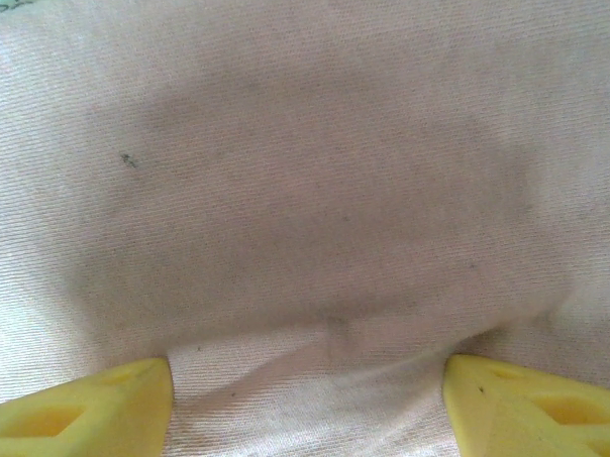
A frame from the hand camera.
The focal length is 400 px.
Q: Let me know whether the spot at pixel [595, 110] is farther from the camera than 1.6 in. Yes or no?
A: Yes
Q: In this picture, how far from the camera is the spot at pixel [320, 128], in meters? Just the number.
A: 0.083
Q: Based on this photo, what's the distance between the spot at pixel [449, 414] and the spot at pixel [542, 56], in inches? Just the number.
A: 3.2
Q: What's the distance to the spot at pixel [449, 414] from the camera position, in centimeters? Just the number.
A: 9.3
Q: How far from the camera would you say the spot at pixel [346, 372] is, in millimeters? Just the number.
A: 95
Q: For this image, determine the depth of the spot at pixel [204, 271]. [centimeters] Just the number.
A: 9.0
